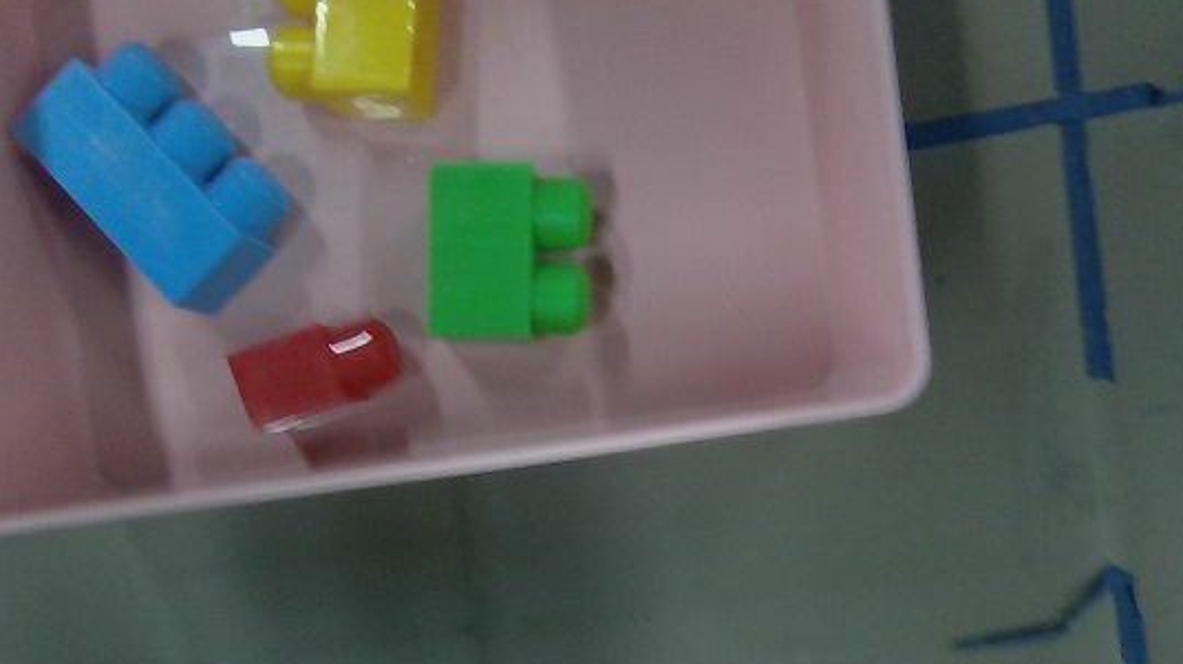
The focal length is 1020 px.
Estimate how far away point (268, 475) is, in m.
0.414
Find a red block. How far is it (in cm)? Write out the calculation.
Location: (316, 369)
Edge pixels: (243, 397), (395, 344)
Apparent span = sqrt((395 - 243)**2 + (397 - 344)**2) = 161 px
Real span ~ 6.0 cm
Distance = focal length * real span / apparent span = 1020 * 6.0 / 161 = 38.0 cm
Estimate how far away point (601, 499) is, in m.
0.407
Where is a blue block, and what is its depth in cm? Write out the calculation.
Location: (148, 164)
Edge pixels: (100, 228), (215, 119)
Apparent span = sqrt((215 - 100)**2 + (228 - 119)**2) = 158 px
Real span ~ 5.9 cm
Distance = focal length * real span / apparent span = 1020 * 5.9 / 158 = 38.1 cm
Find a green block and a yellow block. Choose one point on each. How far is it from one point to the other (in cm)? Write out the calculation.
Green block: at (497, 215), depth ~ 36.9 cm
Yellow block: at (365, 60), depth ~ 37.0 cm
Difference across the image ~ 7.4 cm
Depth difference = 37.0 - 36.9 = 0.1 cm
Straight-line distance = sqrt(difference across the image**2 + depth difference**2) = sqrt(7.4**2 + 0.1**2) = 7.4 cm
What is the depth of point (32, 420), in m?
0.382
